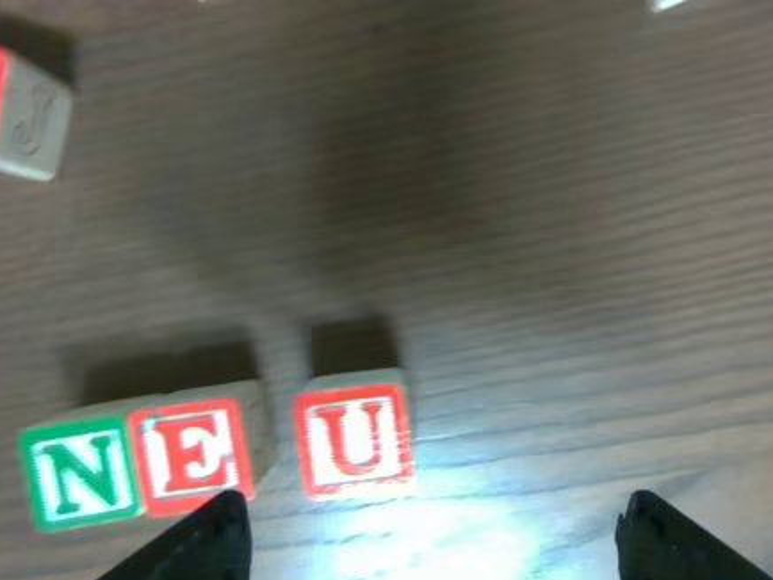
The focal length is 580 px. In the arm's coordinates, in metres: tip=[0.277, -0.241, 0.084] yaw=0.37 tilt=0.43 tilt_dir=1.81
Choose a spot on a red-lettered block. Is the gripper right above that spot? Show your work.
Red-lettered block: at (351, 406)
Spot straight below the gripper: (412, 437)
Error right in the picture: about -0.017 m
Error up in the picture: about 0.009 m
Picture right, in the arm's axes = (cos(yaw), sin(yaw)) = (cos(0.37), sin(0.37)) = (0.932, 0.362)
Picture up, in the arm's axes = (-sin(yaw), cos(yaw)) = (-0.362, 0.932)
Move = error right * picture right + error up * picture up = -0.017 * (0.932, 0.362) + 0.009 * (-0.362, 0.932) = (-0.019, 0.002) m
New position = tip + move = (0.277, -0.241) + (-0.019, 0.002) = (0.258, -0.239) m
Distance to move = sqrt((-0.019)^2 + 0.002^2) = 0.019 m
Lined up (within 0.02 m)? 0.019 < 0.02, so yes
